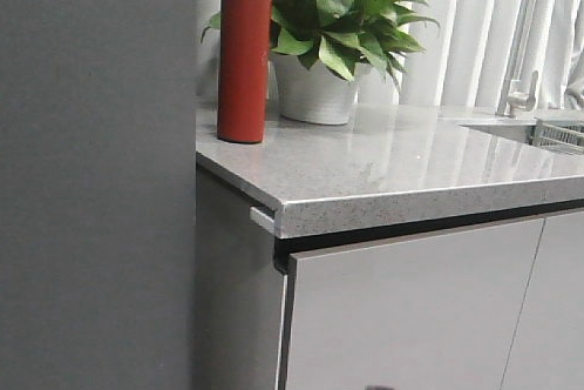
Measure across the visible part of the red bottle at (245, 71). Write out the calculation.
Real size ≈ 6.3 cm
Opposite edges: (220, 70), (267, 72)
Apparent size = √((267 - 220)² + (72 - 70)²) = 47 px
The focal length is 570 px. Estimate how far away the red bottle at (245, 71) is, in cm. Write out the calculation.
Distance = focal length · real size / apparent size = 570 · 6.3 / 47 = 76.4 cm
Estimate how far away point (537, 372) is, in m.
1.151
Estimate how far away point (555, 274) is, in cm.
103.8
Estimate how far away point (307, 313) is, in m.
0.694
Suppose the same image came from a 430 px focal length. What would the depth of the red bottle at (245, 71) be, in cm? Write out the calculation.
Distance = focal length · real size / apparent size = 430 · 6.3 / 47 = 57.6 cm
